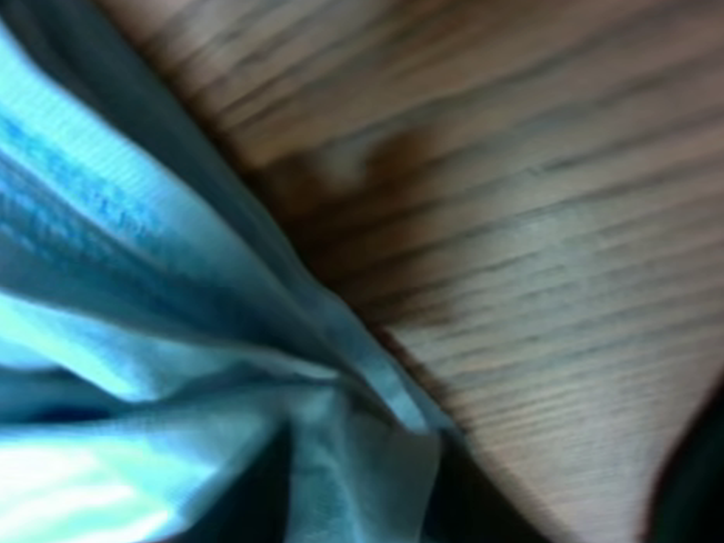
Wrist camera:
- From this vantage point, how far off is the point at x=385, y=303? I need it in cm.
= 10.9
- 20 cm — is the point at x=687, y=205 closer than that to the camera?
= Yes.
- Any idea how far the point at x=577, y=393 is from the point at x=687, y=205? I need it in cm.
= 5.4
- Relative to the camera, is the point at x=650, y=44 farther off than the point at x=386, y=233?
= No.
